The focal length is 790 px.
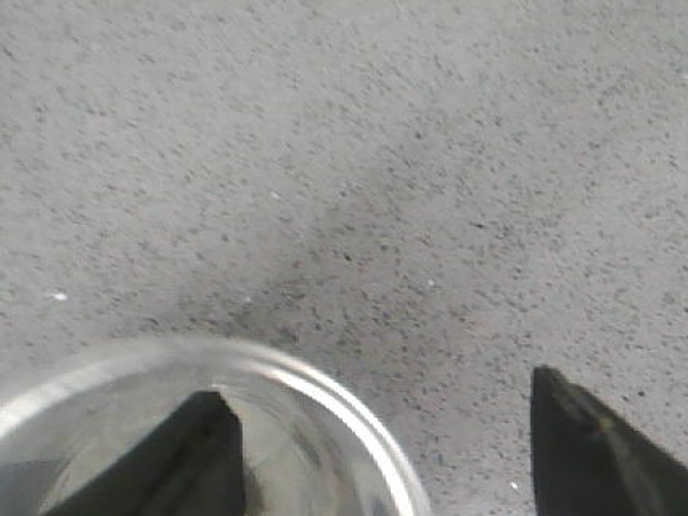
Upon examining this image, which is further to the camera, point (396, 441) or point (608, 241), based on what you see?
point (608, 241)

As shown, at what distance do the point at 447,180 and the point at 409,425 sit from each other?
109 mm

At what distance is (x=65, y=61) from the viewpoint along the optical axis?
1.186 feet

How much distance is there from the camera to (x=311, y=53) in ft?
1.203

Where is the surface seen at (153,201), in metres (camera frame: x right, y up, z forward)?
(-0.081, 0.024, 0.343)

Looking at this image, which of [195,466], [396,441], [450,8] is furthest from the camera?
[450,8]

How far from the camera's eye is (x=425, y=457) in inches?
12.36

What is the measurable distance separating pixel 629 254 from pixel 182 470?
0.286 m

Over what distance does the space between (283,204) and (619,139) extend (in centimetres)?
15.7

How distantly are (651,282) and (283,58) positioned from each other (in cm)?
19.3

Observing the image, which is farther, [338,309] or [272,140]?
[272,140]

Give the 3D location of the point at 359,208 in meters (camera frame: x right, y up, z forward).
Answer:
(0.007, 0.022, 0.345)

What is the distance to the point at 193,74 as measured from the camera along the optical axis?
0.361m

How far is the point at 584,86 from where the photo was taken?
1.202 feet

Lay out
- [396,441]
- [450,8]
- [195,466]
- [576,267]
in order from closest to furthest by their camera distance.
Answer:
[195,466], [396,441], [576,267], [450,8]

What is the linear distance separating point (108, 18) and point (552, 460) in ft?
1.054

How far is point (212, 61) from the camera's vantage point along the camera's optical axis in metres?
0.364

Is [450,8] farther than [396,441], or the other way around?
[450,8]

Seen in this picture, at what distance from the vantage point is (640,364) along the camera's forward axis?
32.8cm

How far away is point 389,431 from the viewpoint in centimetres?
31.6

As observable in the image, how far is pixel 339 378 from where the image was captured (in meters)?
0.322

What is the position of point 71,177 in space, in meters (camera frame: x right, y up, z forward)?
(-0.116, 0.034, 0.345)

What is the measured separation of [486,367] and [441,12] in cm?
17.1
